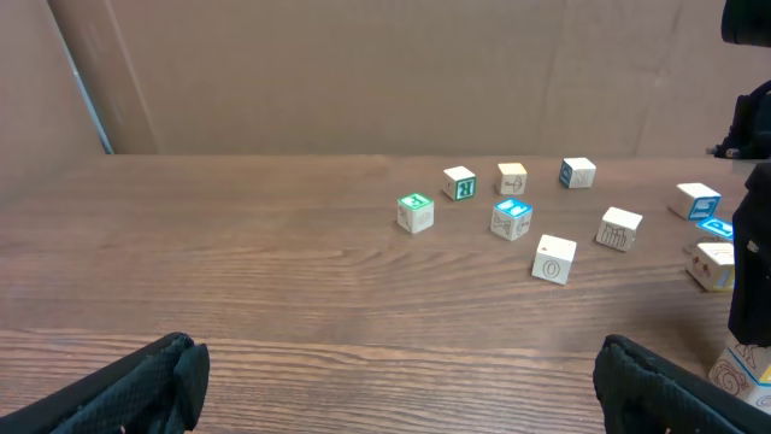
Would you agree or disagree that, from the camera's view, the blue-faced cube near (x=512, y=211) is not on the gripper's right?
A) disagree B) agree
Answer: A
To group a napkin with the pale line-marked cube near (x=555, y=252), which side of the photo, left or right, should it be placed on?
A) right B) left
Answer: A
Which direction in the camera image, right or left, would you advise sending the gripper so it ends up nearer the blue-faced cube near (x=512, y=211)?
A) right B) left
Answer: A
